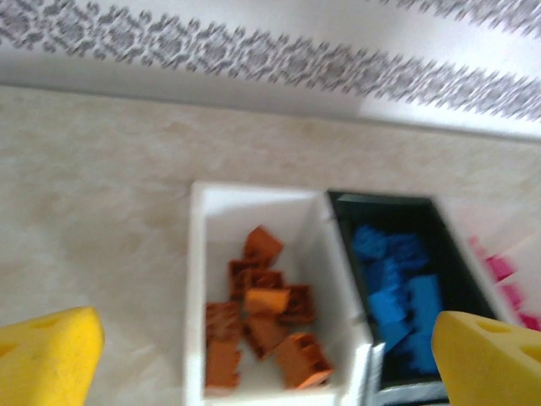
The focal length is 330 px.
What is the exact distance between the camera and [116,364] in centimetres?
25.3

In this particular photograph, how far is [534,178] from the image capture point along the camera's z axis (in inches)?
22.00

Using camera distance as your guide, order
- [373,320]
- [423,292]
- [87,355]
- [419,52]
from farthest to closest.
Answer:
1. [419,52]
2. [423,292]
3. [373,320]
4. [87,355]

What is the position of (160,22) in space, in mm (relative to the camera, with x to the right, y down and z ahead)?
(-132, -231, 415)

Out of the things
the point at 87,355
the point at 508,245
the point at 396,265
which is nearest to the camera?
the point at 87,355

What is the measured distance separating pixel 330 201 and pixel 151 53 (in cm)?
32.3

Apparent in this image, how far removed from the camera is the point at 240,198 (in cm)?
29.2

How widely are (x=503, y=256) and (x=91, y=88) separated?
0.57m

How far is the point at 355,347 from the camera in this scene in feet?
0.74

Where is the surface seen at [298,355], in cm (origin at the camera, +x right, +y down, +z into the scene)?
(2.4, 10.5, 23.2)

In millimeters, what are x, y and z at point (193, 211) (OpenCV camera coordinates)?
(-57, 5, 263)

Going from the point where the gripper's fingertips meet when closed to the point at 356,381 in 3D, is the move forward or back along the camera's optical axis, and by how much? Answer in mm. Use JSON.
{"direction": "forward", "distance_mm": 132}

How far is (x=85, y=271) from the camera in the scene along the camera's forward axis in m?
0.29

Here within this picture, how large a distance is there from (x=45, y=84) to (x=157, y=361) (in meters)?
0.41

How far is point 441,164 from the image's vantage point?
1.710ft

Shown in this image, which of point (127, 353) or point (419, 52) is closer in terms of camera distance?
point (127, 353)

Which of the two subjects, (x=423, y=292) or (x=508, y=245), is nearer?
(x=423, y=292)

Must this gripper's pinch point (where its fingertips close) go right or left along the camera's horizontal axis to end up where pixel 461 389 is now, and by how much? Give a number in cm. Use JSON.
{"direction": "right", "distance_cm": 4.8}

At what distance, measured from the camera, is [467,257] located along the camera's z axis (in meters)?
0.29

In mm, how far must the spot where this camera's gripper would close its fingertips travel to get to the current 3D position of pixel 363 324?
162

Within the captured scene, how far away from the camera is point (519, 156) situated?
23.32 inches

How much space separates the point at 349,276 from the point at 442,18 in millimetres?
414

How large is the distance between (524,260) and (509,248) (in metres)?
0.02

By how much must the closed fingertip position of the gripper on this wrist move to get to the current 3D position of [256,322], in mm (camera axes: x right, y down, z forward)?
(-7, 58, 169)

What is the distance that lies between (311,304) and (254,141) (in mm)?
247

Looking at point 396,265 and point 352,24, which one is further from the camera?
point 352,24

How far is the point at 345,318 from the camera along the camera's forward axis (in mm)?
240
